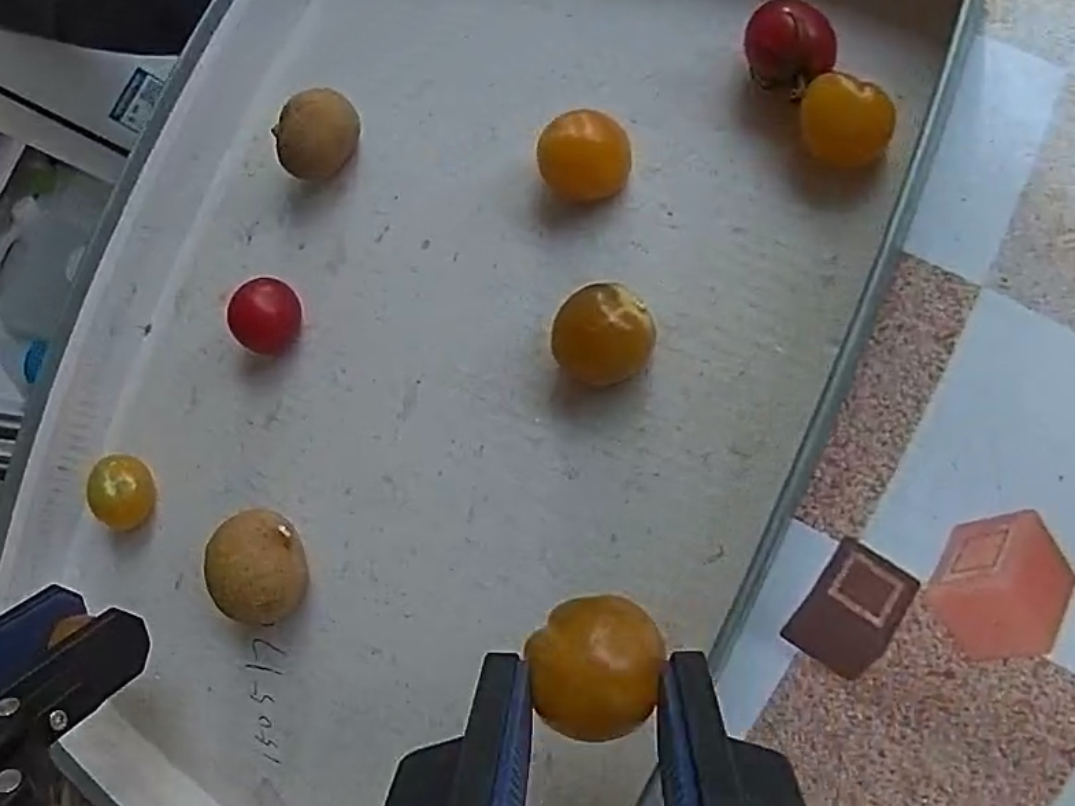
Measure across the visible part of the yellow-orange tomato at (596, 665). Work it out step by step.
Real span ~ 2.3 cm
Edge pixels: (583, 597), (611, 740)
Span in pixels = sqrt((611 - 583)**2 + (740 - 597)**2) = 146 px
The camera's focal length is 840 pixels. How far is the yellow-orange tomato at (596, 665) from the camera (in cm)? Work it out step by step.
Depth = focal length * real span / span in pixels = 840 * 2.3 / 146 = 13.2 cm
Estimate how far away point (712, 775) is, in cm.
8.9
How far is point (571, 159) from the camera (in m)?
0.180
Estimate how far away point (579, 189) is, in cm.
18.5
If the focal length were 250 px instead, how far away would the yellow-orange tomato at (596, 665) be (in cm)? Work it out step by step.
Depth = focal length * real span / span in pixels = 250 * 2.3 / 146 = 3.9 cm
